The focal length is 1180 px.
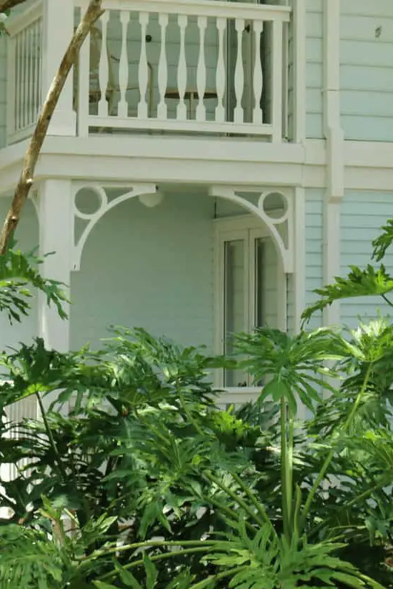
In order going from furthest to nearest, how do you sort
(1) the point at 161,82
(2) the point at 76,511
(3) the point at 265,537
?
(1) the point at 161,82, (2) the point at 76,511, (3) the point at 265,537

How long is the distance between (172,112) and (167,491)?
7295mm

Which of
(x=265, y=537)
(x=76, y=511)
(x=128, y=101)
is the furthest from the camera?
(x=128, y=101)

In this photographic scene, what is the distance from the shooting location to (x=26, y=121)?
919 centimetres

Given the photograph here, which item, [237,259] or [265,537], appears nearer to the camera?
[265,537]

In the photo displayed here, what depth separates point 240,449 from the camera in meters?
4.14

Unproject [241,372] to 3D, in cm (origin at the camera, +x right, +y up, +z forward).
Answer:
(40, -69, 1037)

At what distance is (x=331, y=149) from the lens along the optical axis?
29.8 ft

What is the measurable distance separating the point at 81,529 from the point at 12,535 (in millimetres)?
268

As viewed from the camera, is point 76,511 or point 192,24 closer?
point 76,511

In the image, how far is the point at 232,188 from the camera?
8947 mm

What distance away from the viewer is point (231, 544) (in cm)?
342

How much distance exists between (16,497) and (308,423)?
3.62 ft

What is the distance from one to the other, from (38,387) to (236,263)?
6.92 meters

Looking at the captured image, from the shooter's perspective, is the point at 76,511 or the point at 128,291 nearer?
the point at 76,511

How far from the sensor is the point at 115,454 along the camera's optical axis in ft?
12.6

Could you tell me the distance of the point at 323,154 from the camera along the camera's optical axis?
9.12 m

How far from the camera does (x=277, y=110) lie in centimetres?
895

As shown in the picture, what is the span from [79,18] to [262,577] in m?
7.46

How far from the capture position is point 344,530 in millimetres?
3904

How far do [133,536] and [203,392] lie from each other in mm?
635

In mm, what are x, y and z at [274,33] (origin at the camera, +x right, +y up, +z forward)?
(600, 1996, 8967)

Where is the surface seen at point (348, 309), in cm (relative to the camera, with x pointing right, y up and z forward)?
(119, -11, 930)
